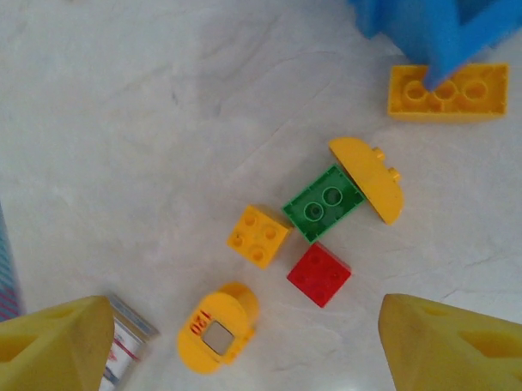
- Tell me whether the blue bin at <428, 23> is above or below the gripper axis in the wrist view, and how far. (in mm)
- 72 millimeters up
- my fingertips and the legos at <324, 204>: how far apart in mm?
- ~146 millimeters
- I need to center on the blue bin at <428, 23>. Shift left or right?
- right
- How far ahead, along the approach direction, is the blue bin at <428, 23> from the gripper fingers in mm?
- ~108 millimeters
